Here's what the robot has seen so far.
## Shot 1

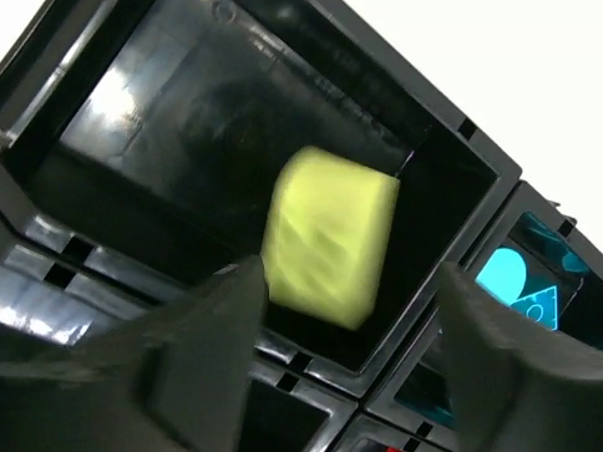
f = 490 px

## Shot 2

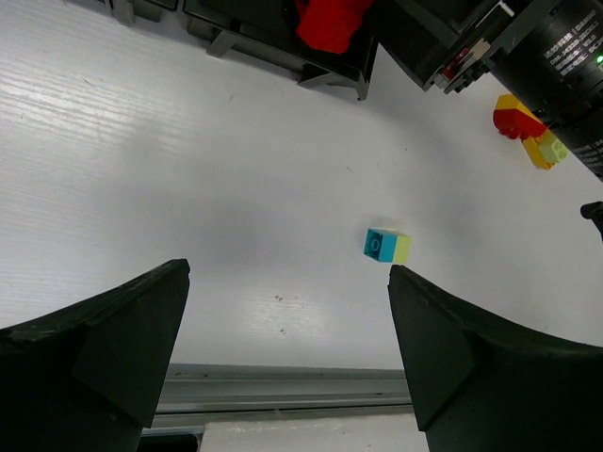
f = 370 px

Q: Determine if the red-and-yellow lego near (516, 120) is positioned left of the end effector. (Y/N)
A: N
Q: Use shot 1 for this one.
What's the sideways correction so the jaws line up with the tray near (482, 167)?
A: Right by 5.3 centimetres
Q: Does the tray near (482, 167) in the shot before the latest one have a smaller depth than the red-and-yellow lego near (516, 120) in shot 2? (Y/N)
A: Y
